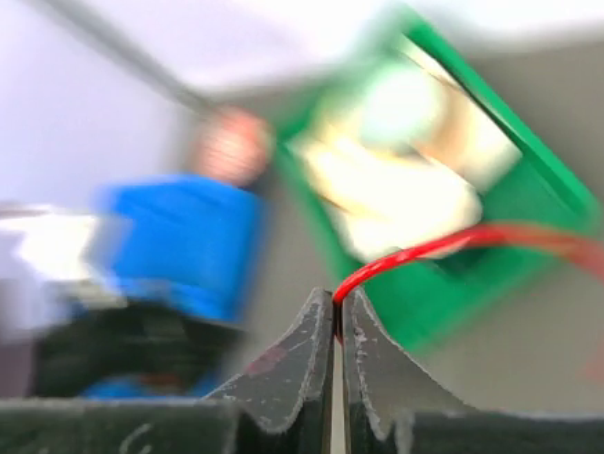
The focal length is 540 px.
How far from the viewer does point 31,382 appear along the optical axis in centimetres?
37.6

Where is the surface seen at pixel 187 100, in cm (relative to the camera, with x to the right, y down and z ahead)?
(-21.8, -24.3, 106.1)

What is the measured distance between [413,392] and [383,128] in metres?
0.566

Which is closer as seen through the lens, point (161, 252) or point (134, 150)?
point (161, 252)

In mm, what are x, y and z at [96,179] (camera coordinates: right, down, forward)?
(-344, -80, 944)

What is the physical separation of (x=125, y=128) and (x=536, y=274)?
748 millimetres

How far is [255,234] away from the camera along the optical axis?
74.1 centimetres

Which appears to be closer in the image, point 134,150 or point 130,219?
point 130,219

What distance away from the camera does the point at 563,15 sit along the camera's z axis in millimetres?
607

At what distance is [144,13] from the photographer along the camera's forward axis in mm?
877

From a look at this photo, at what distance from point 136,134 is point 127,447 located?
1022 millimetres

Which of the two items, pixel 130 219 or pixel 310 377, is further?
pixel 130 219

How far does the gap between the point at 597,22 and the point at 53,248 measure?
1.988ft

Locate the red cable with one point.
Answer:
(465,240)

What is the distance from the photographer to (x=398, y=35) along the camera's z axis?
0.702 m

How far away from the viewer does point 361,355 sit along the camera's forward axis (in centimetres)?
9.6

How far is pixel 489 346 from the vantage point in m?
0.515

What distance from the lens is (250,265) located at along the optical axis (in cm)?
73.3
